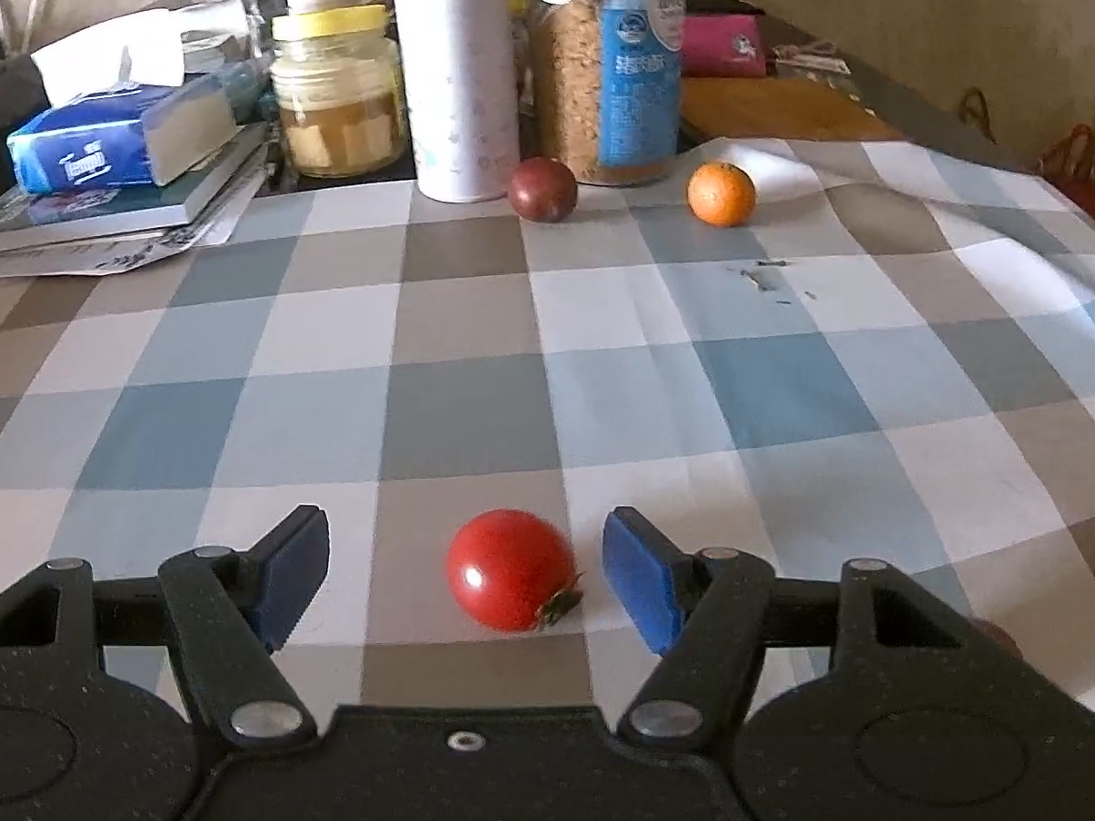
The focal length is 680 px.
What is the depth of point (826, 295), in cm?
29.8
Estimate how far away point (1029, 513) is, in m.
0.184
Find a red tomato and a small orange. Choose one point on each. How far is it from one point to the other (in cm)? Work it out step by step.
Red tomato: at (509, 568), depth ≈ 17.0 cm
Small orange: at (719, 192), depth ≈ 34.2 cm
Offset across the image ≈ 19.1 cm
Depth offset = 34.2 - 17.0 = 17.2 cm
Straight-line distance = √(offset across the image² + depth offset²) = √(19.1² + 17.2²) = 25.7 cm
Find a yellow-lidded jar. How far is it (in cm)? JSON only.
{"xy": [335, 92], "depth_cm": 40.4}
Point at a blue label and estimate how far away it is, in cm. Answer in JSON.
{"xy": [609, 42], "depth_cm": 33.8}
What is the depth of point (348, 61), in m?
0.397
